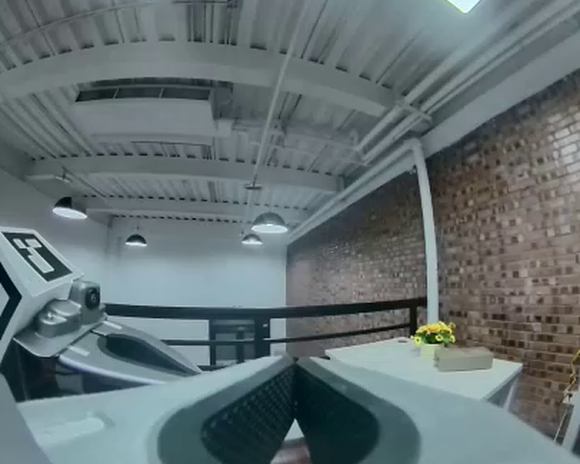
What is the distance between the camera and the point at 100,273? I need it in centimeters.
453 cm.
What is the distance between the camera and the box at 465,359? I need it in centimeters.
64 cm.
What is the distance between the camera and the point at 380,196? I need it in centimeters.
261 cm.
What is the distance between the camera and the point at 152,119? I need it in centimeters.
173 cm.
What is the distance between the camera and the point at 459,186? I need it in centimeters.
158 cm.
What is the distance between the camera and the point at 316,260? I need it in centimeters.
442 cm.
